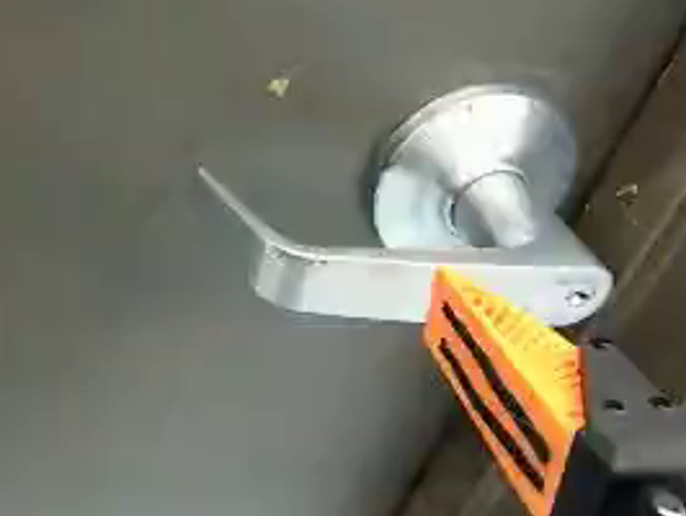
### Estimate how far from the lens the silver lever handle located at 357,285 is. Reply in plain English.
The silver lever handle located at 357,285 is at a depth of 205 mm.

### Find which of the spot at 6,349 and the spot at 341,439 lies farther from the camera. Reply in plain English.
From the camera's viewpoint, the farther of the spot at 6,349 and the spot at 341,439 is the spot at 341,439.

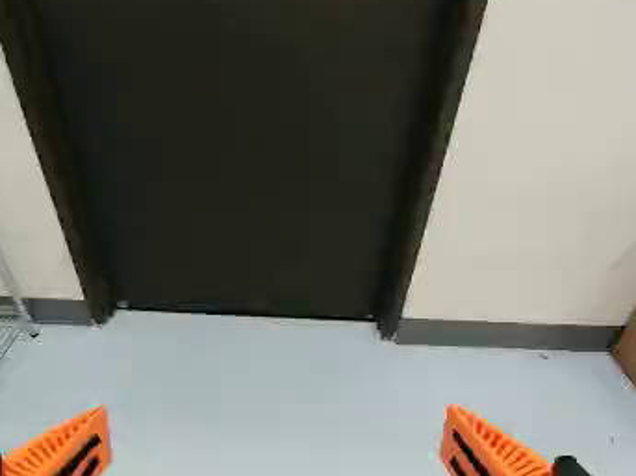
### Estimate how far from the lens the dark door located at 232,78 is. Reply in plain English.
The dark door located at 232,78 is at a depth of 1074 mm.

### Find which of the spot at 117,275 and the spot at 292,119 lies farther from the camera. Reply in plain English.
From the camera's viewpoint, the farther of the spot at 117,275 and the spot at 292,119 is the spot at 117,275.

